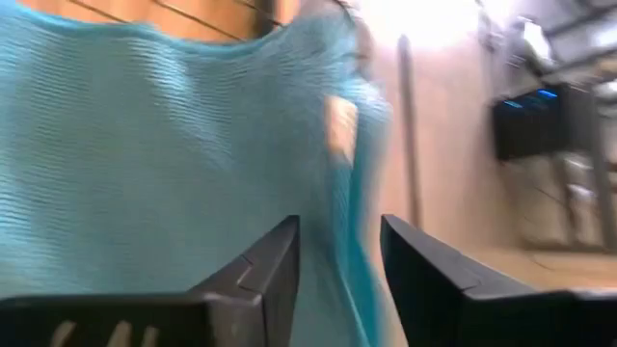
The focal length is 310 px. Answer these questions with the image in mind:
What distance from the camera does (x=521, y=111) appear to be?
246.9 cm

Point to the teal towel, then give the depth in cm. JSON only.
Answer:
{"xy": [145, 145], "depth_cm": 14.0}

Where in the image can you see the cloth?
[357,193]

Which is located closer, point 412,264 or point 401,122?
point 412,264

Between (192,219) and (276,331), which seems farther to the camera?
(192,219)

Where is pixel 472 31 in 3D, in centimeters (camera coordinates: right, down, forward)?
(135.2, -121.4, 263.3)

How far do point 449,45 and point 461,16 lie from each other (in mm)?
410

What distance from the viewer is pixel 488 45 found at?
2753mm

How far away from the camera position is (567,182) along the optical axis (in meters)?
2.47

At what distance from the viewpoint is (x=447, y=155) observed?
2111 mm

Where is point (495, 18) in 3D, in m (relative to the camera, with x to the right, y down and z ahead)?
(1.684, -1.444, 2.876)

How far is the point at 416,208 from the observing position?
1847 mm

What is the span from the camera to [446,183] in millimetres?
2063

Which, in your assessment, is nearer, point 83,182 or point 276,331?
point 276,331

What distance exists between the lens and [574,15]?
3.42 metres

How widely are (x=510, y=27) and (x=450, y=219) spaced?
2.24 meters

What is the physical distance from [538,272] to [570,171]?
2.765ft

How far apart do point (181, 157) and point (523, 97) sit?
2.95 metres

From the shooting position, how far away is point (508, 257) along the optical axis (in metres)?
2.35
